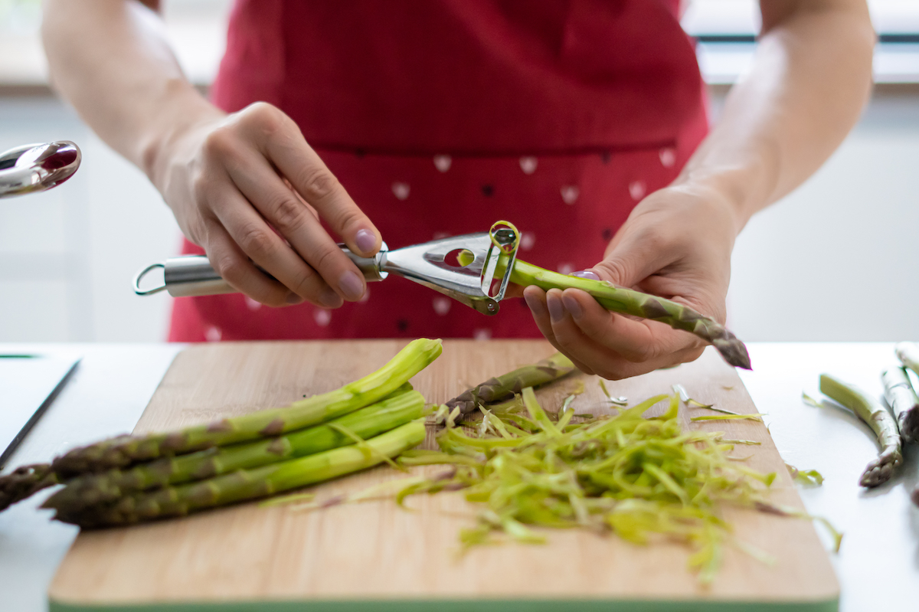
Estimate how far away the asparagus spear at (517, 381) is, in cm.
69.7
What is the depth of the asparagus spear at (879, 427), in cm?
66.2
